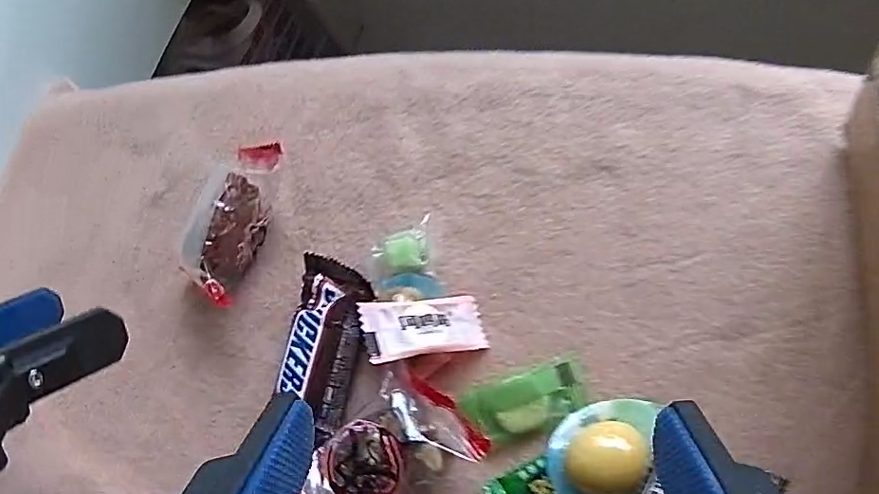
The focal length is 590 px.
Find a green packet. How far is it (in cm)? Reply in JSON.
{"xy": [523, 401], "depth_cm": 20.4}
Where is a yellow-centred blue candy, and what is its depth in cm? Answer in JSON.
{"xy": [603, 458], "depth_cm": 17.6}
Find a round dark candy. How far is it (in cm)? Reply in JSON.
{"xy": [367, 463], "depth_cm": 19.2}
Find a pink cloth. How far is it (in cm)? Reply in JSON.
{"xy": [618, 186], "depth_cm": 22.5}
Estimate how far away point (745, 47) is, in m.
0.779
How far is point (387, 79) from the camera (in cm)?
27.9
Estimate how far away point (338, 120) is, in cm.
27.9
